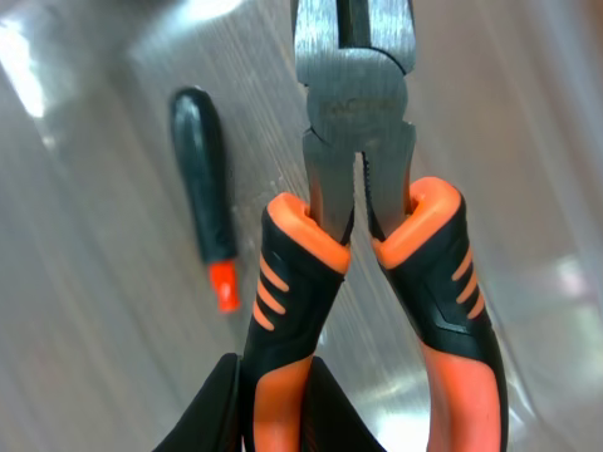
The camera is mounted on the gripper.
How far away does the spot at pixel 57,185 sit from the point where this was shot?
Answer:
Approx. 7.3 inches.
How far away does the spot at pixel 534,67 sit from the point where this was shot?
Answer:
Approx. 7.0 inches.
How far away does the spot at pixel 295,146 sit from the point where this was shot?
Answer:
Approx. 7.2 inches.
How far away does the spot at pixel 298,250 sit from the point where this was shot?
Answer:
Approx. 2.9 inches.
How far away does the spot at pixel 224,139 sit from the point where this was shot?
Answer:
Approx. 7.1 inches.
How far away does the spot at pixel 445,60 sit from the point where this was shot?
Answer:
Approx. 7.0 inches.
